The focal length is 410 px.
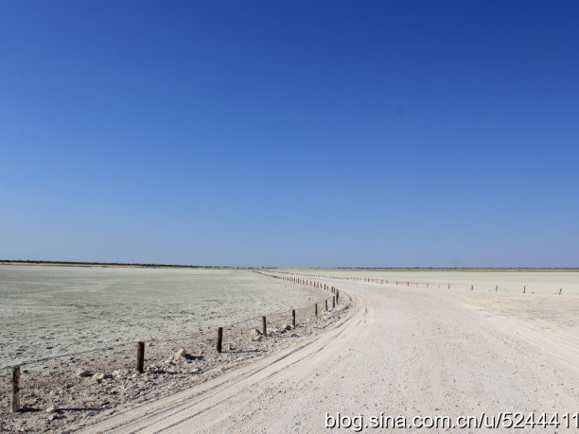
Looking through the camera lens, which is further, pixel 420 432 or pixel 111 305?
pixel 111 305

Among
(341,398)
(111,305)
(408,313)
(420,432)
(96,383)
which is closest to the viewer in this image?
(420,432)

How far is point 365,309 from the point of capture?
3036 centimetres

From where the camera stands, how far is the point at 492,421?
8435 millimetres

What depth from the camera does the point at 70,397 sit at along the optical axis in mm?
10483

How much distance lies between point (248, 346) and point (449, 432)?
10.5 meters

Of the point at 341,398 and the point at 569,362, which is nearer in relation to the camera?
the point at 341,398

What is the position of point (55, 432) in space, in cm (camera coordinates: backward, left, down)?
(-820, 470, 434)

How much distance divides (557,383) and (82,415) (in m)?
12.1

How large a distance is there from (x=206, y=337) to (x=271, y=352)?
5.54 m

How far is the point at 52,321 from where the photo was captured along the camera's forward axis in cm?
2369

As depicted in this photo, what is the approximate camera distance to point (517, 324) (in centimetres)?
2295

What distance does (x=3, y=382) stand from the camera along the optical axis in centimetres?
1217

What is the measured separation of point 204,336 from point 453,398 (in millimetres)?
13493

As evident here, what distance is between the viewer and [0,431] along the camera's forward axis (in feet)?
27.5

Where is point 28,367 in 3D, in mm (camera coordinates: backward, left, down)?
(-13912, 8866, 5130)

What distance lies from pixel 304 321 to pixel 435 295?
25486mm

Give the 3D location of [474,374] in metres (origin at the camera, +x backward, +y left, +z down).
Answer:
(-11.94, -5.45, 4.66)

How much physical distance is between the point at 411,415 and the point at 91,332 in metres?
17.6

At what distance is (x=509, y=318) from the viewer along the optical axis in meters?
26.1

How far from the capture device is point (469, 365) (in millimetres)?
13087

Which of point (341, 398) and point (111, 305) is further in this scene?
point (111, 305)

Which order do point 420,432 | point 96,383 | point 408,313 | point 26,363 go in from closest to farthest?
1. point 420,432
2. point 96,383
3. point 26,363
4. point 408,313
